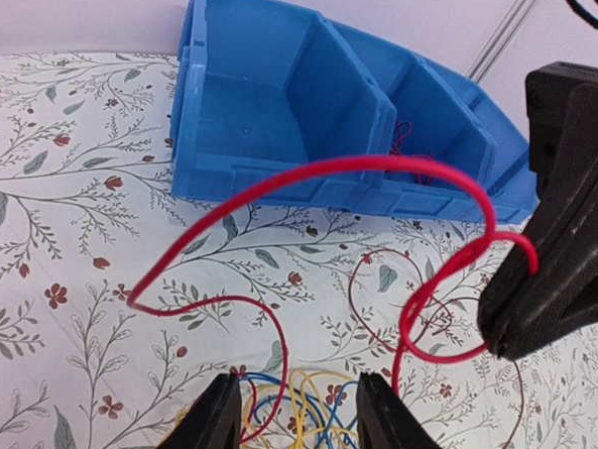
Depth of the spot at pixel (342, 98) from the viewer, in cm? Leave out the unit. 29.4
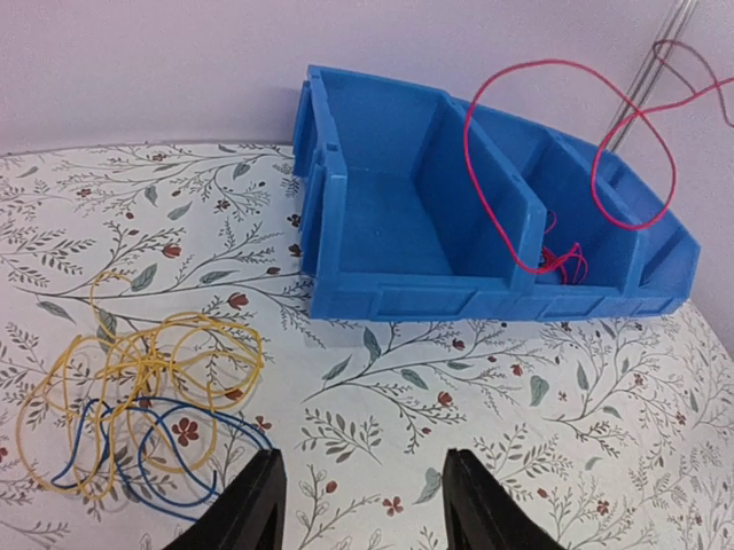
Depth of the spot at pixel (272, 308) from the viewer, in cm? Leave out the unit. 27.9
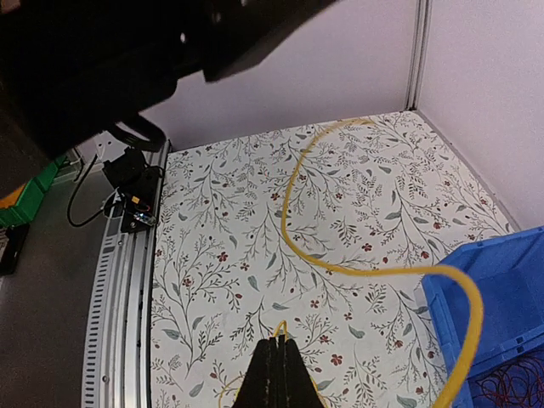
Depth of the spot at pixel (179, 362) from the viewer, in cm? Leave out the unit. 37.1
